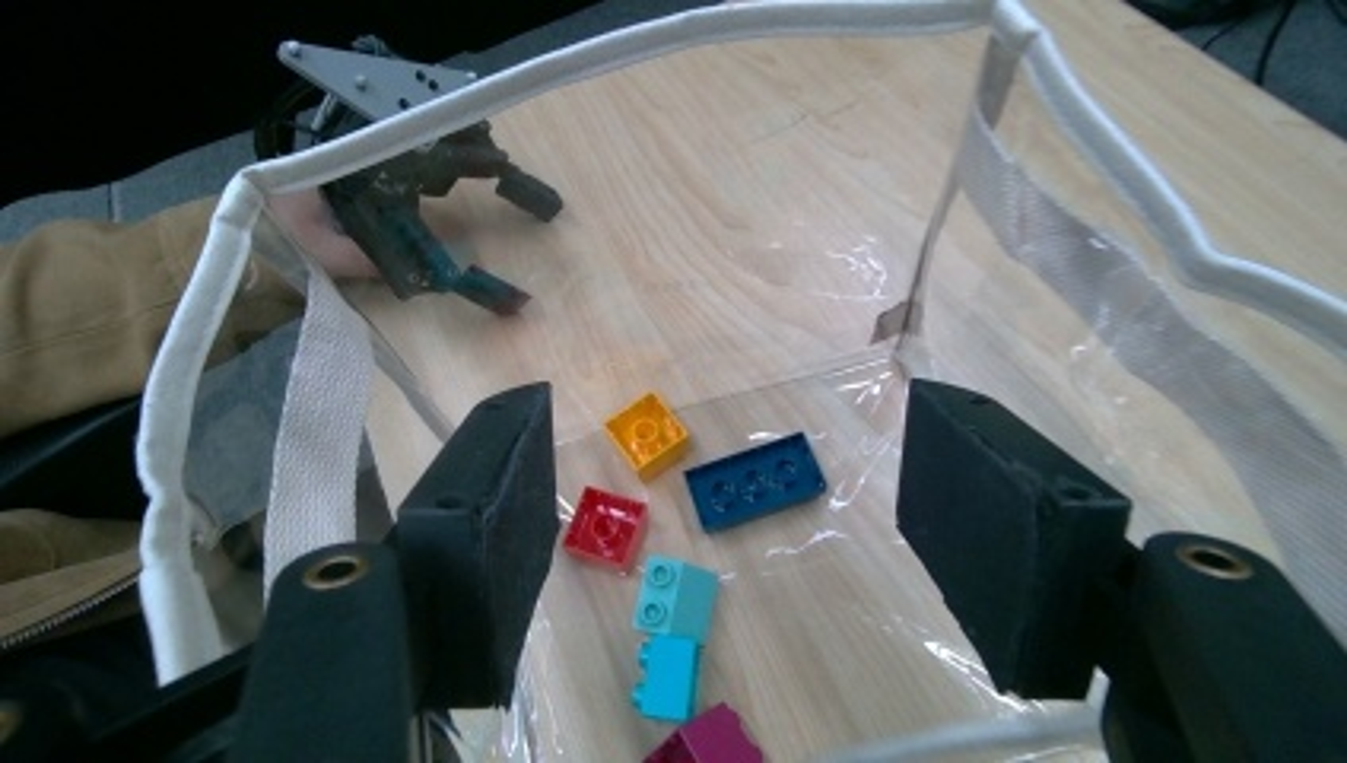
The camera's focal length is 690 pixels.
(1) Would you mind estimating how wide the teal plastic building block at (681, 586) is, in centimeters?
Solution: 3.3 cm.
(2) Tell me the distance from the camera to the teal plastic building block at (681, 586). (Unit: centimeters)
Solution: 29.5 cm.
(3) What's the grasp width for the red block at (605, 532), in centimeters?
Solution: 3.4 cm.
